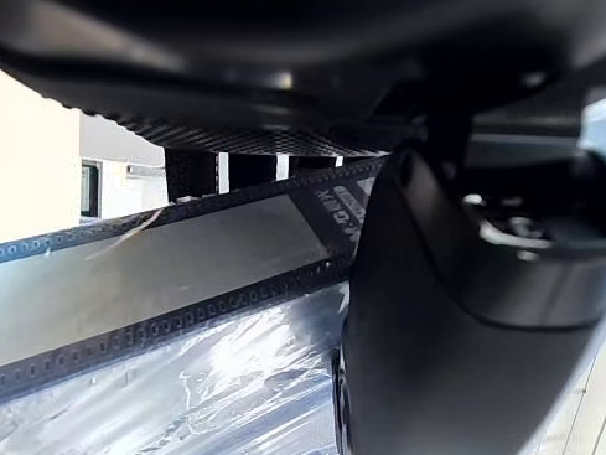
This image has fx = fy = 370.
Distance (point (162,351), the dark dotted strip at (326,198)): 0.052 m
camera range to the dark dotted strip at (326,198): 0.094 m
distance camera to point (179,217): 0.087 m
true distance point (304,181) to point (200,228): 0.030 m
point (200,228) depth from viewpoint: 0.086 m
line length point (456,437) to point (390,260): 0.032 m
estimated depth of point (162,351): 0.071 m
